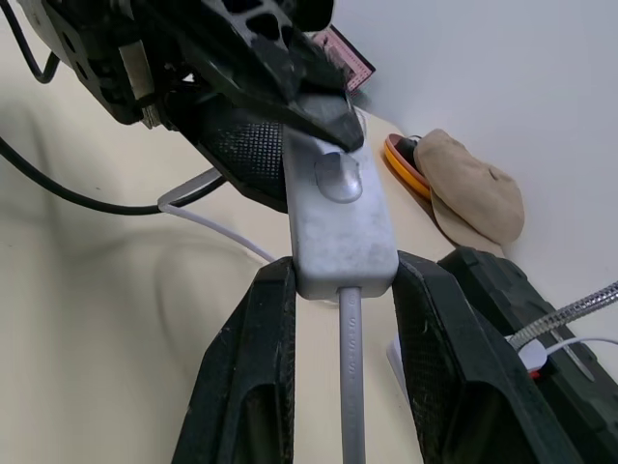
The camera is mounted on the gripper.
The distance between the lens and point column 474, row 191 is 520 mm.
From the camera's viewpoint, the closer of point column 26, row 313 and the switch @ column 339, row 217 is the switch @ column 339, row 217.
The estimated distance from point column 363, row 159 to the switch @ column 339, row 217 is 21 mm.
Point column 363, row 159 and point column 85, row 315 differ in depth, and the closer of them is point column 363, row 159.
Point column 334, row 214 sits 94 mm from the camera.
